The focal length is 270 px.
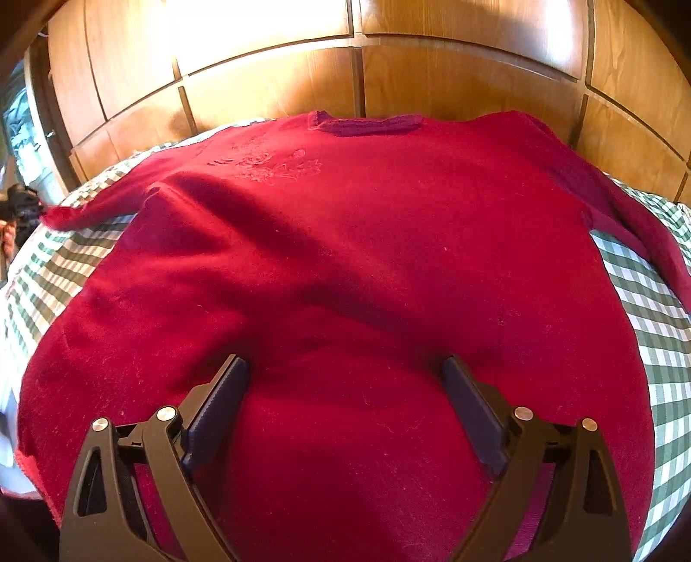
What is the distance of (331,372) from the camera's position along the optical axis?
10.3cm

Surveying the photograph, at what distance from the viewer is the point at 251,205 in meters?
0.156

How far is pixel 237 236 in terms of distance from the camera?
0.486ft

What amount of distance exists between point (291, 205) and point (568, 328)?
17.4 cm

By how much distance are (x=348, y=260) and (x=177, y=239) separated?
0.360ft

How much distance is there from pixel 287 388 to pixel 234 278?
0.198 ft

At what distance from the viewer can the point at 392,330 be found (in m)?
0.113

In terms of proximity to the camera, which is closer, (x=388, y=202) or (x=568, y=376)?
(x=568, y=376)

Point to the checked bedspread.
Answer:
(648, 311)

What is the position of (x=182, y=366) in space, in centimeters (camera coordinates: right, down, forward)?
(-7.1, 3.3, 9.9)

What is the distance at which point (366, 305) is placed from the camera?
0.117 meters

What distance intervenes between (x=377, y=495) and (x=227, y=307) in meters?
0.102

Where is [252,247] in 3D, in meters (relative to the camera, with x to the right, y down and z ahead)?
(-0.051, -0.025, 0.141)

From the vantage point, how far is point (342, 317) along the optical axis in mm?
119

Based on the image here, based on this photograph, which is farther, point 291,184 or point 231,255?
point 291,184

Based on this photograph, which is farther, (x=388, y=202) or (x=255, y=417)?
(x=388, y=202)

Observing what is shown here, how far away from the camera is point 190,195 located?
0.164 meters

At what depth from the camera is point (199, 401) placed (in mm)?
74

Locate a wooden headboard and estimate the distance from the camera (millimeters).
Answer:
[389, 78], 323 millimeters

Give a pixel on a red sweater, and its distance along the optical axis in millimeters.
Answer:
(367, 260), 130 millimeters
